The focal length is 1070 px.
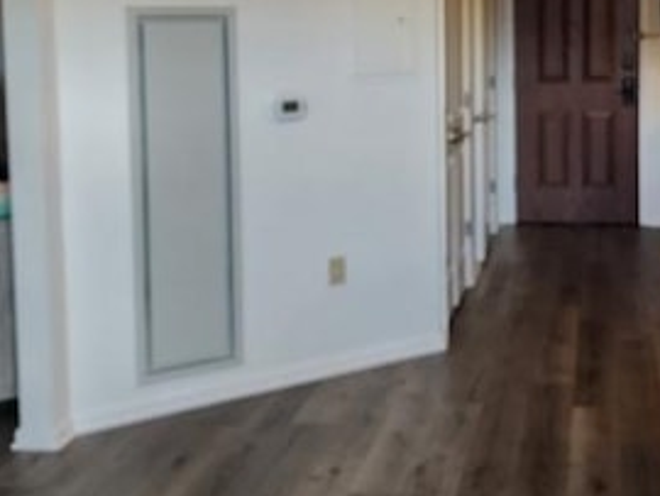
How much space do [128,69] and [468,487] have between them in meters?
1.96

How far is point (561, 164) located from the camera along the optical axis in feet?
24.9

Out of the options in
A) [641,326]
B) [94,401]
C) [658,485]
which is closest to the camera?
[658,485]

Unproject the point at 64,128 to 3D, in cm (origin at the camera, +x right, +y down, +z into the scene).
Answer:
(-95, -45, 404)

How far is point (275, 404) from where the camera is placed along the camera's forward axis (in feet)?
14.5

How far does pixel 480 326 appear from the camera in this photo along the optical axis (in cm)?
533

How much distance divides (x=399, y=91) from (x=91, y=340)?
63.3 inches

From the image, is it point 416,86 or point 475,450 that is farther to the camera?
point 416,86

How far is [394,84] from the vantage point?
4.63 metres

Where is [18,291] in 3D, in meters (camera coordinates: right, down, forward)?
(-1.09, 0.14, 4.04)

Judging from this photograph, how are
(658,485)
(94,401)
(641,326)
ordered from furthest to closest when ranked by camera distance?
(641,326) > (94,401) > (658,485)

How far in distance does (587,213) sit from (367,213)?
11.0 feet

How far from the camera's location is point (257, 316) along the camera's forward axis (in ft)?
14.8

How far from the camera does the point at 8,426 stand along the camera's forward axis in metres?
4.33

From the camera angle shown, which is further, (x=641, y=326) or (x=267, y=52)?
(x=641, y=326)

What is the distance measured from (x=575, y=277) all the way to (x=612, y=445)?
2488 mm

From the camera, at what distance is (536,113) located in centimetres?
754

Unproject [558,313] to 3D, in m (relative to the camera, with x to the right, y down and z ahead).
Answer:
(1.18, 0.34, 5.48)

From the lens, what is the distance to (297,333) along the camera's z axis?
4.62 m

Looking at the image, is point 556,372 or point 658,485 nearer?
point 658,485

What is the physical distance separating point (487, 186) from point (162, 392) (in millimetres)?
3093

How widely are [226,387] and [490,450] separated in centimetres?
119

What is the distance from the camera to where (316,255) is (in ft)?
15.1
